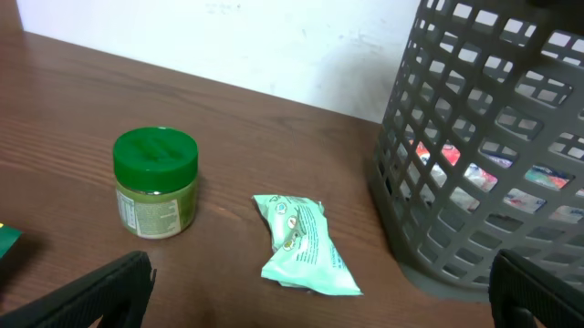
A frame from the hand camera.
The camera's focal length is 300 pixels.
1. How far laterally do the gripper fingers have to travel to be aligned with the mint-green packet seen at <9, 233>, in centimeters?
Something like 19.1 cm to the left.
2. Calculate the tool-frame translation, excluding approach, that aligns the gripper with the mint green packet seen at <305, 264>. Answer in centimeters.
Move 0.9 cm to the right and 10.7 cm down.
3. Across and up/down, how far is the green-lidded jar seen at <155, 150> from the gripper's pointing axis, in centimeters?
The in-plane displacement from the gripper axis to the green-lidded jar seen at <155, 150> amounts to 11.4 cm to the left and 2.4 cm down.
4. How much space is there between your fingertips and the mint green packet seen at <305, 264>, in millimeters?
About 153 mm.
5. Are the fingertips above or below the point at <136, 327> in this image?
In the image, the fingertips are above the point at <136, 327>.
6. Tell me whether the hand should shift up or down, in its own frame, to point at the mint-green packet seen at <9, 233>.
In the gripper's own frame, the vertical direction toward the mint-green packet seen at <9, 233> is down.
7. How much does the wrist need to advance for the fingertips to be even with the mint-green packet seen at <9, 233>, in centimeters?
About 8.5 cm along the axis.
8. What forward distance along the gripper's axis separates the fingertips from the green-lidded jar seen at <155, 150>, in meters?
0.152 m in the pointing direction.
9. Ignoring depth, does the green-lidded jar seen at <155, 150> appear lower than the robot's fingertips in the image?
No.
